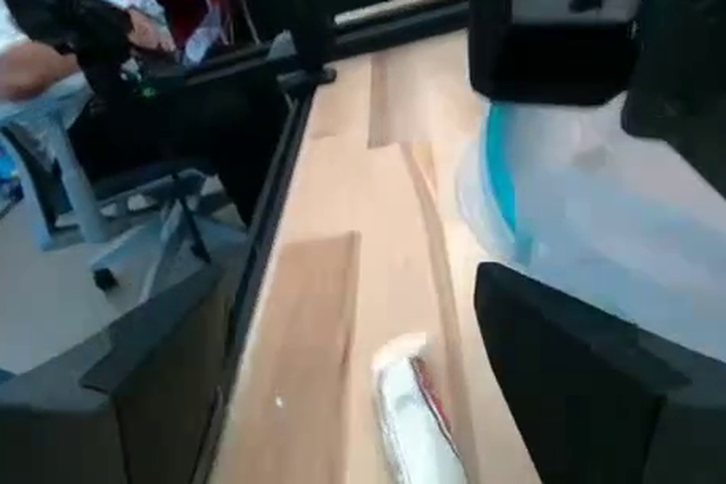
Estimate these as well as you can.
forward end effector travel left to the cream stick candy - 3.7cm.
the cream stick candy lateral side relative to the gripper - Right.
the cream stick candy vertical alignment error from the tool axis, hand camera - 6.6cm down.
